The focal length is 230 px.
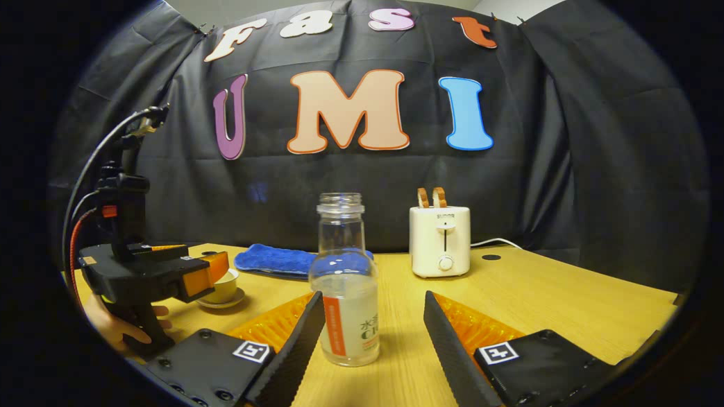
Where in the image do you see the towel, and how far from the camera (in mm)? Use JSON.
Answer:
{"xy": [273, 260], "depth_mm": 484}

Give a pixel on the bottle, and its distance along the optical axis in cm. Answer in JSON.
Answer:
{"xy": [346, 291], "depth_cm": 16.7}

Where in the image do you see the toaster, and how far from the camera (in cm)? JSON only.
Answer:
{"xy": [440, 239], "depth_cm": 42.8}

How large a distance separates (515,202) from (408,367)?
66.6 cm

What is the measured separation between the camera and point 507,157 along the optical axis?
1.955ft

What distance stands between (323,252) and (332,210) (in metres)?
0.04

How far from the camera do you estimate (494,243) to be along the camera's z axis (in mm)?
647

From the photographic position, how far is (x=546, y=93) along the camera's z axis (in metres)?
0.54

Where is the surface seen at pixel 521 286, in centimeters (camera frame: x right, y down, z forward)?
(30.1, 18.5, 31.9)

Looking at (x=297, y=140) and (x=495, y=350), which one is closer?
(x=495, y=350)

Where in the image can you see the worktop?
(559, 298)

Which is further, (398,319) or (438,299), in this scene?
(398,319)

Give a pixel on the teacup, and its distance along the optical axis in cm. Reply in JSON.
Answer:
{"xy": [222, 286], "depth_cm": 27.6}

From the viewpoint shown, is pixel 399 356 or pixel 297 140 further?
pixel 297 140

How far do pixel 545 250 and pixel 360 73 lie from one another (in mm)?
963

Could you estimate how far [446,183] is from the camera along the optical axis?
63.4 centimetres

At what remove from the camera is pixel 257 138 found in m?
0.66

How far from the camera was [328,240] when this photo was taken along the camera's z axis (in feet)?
0.60

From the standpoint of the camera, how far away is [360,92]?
2.037 ft

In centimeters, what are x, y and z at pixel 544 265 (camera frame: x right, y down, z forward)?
(44.0, 17.8, 38.9)

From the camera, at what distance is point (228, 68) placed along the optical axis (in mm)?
651

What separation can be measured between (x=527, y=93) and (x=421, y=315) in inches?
34.96
